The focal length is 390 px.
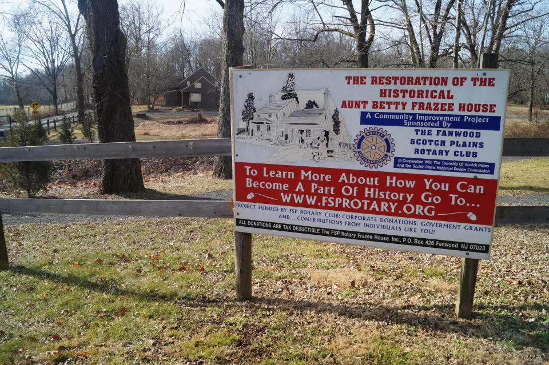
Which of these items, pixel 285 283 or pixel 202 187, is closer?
pixel 285 283

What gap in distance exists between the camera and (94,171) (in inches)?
722

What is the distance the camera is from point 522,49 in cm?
1291

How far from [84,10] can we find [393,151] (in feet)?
37.7

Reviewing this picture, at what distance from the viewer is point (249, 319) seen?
3.94m

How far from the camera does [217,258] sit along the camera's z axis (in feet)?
19.2

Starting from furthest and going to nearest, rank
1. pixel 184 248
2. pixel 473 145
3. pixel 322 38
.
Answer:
1. pixel 322 38
2. pixel 184 248
3. pixel 473 145

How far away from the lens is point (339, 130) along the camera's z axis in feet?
12.0

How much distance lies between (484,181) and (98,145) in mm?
4448

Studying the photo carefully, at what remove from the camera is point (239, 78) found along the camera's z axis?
3.93m

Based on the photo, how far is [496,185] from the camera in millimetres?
3328

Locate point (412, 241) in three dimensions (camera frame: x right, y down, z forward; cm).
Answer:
(128, 55, 359)

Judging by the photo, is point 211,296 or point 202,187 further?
point 202,187

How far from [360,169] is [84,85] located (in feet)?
208

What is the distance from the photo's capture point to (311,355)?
334 cm

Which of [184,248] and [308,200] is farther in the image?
[184,248]

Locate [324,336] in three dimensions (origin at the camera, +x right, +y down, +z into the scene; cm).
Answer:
(47, 144, 361)

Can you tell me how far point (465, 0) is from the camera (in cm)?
1233

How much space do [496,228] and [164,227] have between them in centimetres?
678

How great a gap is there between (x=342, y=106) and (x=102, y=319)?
3.27 meters

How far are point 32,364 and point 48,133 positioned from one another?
34975mm

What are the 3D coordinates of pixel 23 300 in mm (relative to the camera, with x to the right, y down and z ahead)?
(-2882, 1354, 4457)

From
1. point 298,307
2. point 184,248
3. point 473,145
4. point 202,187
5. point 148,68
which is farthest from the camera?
point 148,68
